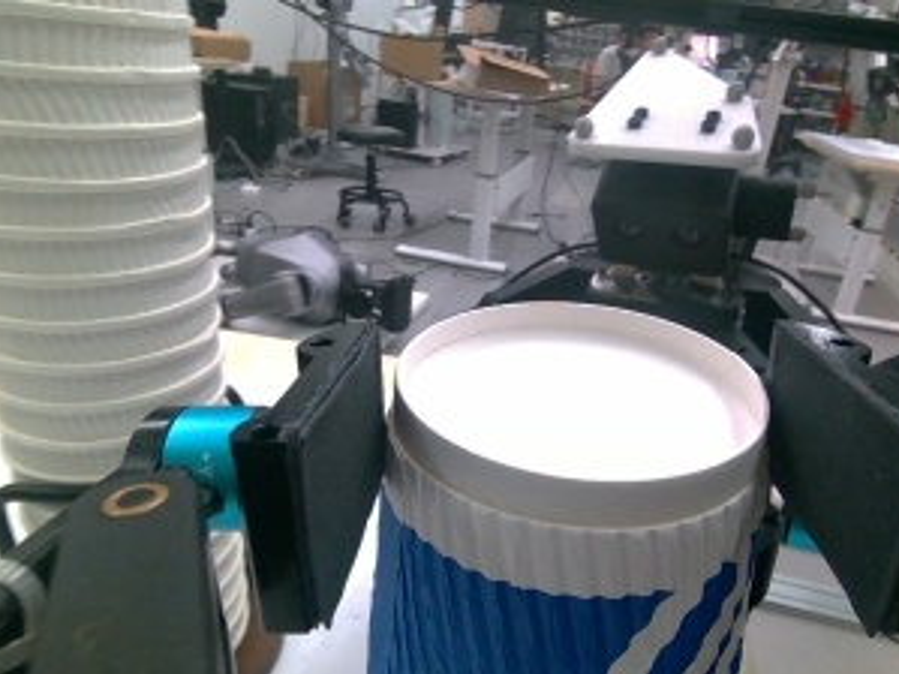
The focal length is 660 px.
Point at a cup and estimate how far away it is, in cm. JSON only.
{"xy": [572, 497], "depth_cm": 8.0}
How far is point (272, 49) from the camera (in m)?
3.957
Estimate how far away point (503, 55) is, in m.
2.458
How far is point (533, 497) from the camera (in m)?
0.081
